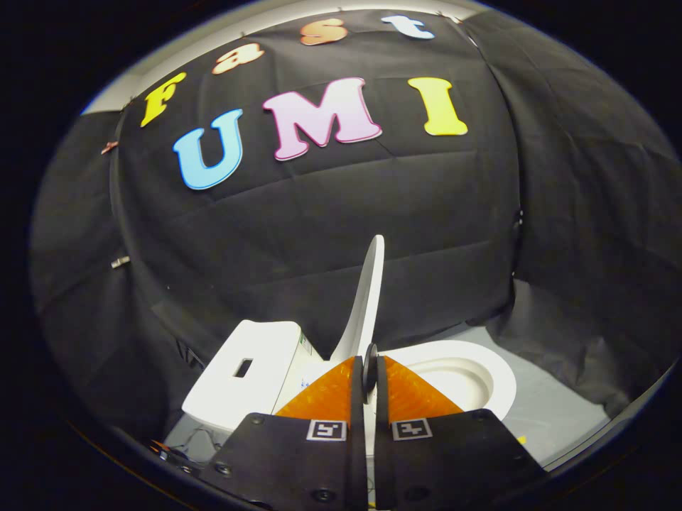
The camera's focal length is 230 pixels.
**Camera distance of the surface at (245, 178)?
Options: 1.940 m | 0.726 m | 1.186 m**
0.726 m

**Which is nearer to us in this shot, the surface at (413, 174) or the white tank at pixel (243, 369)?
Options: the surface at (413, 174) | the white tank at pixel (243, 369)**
the white tank at pixel (243, 369)

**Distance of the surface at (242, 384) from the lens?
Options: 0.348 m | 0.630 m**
0.348 m

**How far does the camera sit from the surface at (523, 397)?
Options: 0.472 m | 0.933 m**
0.472 m

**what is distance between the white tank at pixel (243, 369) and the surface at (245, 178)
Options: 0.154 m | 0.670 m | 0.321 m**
0.670 m

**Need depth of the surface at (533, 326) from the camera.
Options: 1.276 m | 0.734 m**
0.734 m

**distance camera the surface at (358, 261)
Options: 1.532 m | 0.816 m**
0.816 m

